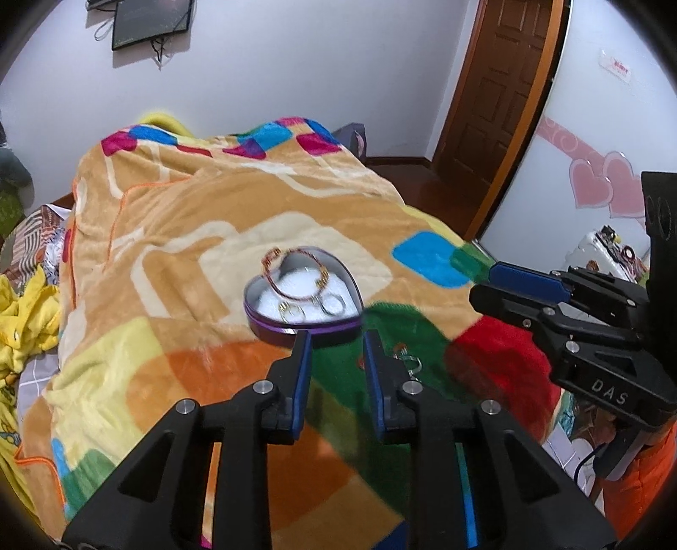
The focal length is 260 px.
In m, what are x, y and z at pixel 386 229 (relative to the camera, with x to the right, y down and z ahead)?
(0.063, -0.059, 0.344)

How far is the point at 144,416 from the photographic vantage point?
0.109 metres

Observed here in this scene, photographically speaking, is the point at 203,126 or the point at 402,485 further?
the point at 203,126

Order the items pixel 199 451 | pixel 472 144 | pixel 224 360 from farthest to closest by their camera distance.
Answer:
pixel 472 144 > pixel 224 360 > pixel 199 451

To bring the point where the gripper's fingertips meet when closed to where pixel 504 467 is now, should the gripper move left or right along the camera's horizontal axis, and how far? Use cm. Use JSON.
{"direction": "right", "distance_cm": 4.0}

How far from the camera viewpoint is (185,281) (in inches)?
9.20

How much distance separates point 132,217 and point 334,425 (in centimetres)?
45.4

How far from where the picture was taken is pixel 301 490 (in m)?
0.115

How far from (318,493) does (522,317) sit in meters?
0.153

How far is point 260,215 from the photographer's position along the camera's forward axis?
12.39 inches

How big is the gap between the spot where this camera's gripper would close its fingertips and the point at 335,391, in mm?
79

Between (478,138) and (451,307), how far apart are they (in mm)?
1904

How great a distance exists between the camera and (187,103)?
0.952 meters

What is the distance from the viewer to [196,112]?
3.330 feet

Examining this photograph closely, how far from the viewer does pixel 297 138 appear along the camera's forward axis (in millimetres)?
672

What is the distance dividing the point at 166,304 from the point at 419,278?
10.46 inches

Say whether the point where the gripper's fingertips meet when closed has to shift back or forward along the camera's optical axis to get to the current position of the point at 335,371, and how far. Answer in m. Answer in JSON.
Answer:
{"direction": "forward", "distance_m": 0.068}

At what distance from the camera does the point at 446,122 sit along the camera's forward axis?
175.7 centimetres

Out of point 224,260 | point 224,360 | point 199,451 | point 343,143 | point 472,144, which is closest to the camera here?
point 199,451

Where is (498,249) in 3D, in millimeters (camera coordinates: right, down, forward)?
(802, -116, 1135)

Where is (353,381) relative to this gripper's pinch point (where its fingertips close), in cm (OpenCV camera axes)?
(1.2, 5.1, 6.3)

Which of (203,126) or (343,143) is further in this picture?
(343,143)

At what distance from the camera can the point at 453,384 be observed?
19.5 centimetres

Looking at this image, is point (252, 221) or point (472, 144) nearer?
point (252, 221)

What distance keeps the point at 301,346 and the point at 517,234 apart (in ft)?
4.146

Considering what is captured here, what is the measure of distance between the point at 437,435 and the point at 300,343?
0.067 metres

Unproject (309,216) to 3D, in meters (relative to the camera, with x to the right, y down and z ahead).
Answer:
(-0.039, -0.075, 0.338)
